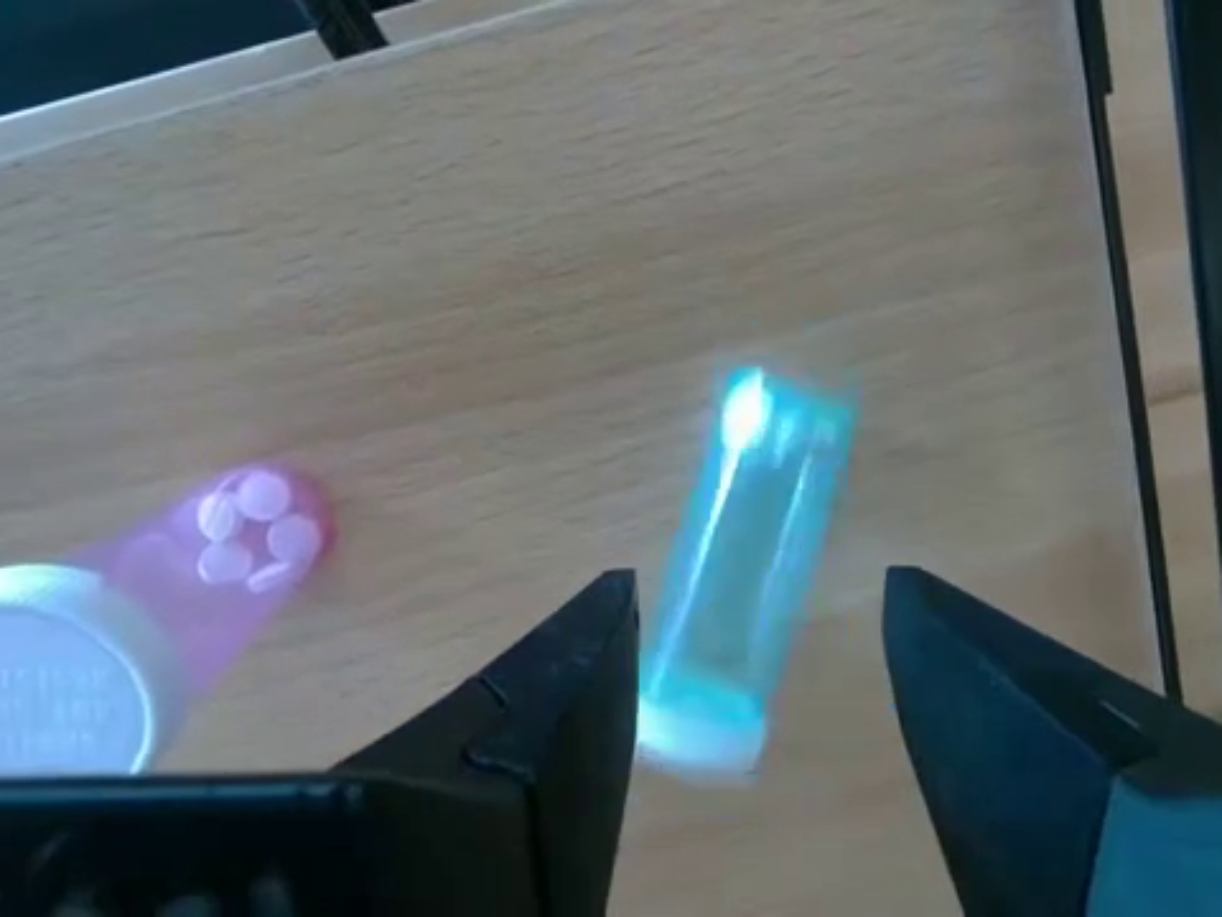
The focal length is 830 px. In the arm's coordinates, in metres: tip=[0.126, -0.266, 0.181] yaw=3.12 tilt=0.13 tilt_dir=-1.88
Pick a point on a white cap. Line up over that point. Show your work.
White cap: pixel (31, 686)
Spot straight below the gripper: (748, 510)
Offset right in the image ≈ -0.081 m
Offset up in the image ≈ 0.000 m
Image right, in the arm's axes = (cos(yaw), sin(yaw)) = (cos(3.12), sin(3.12)) = (-1.000, 0.022)
Image up, in the arm's axes = (-sin(yaw), cos(yaw)) = (-0.022, -1.000)
Move = offset right × image right + offset up × image up = -0.081 × (-1.000, 0.022) + 0.000 × (-0.022, -1.000) = (0.081, -0.002) m
Target = tip + move = (0.126, -0.266) + (0.081, -0.002) = (0.207, -0.268) m
Distance to move = √(0.081² + (-0.002)²) = 0.081 m
Lined up already (within 0.02 m)? 0.081 ≥ 0.02, so no
